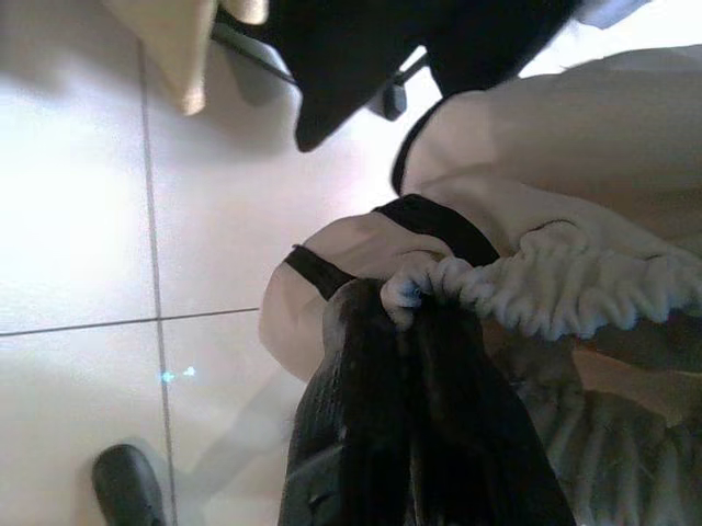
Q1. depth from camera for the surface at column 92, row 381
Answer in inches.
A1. approximately 24.2 inches

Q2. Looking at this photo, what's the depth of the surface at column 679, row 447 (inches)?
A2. approximately 3.3 inches

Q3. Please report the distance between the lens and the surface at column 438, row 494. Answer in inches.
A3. approximately 2.4 inches

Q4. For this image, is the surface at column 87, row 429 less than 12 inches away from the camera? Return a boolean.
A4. false

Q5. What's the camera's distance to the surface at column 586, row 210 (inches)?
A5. approximately 3.9 inches

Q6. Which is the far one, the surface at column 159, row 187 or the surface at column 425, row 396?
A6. the surface at column 159, row 187

